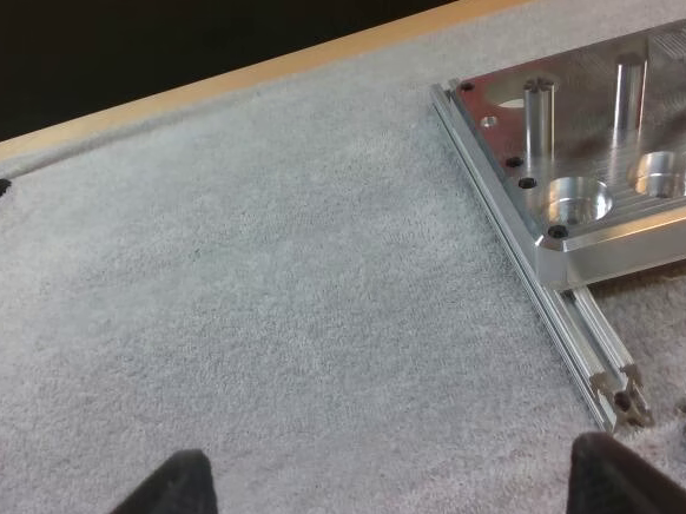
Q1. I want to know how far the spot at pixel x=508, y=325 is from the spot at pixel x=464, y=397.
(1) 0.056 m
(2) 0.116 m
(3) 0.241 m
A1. 1

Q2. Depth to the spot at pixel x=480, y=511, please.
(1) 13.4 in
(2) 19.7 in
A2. 1

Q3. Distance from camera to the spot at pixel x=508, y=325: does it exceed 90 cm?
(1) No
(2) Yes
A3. 1

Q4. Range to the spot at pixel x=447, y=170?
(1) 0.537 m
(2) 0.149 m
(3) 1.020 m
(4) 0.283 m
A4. 1

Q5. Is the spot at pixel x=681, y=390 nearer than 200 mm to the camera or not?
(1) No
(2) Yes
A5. 1

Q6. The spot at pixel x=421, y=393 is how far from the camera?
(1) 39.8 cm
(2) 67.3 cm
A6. 1

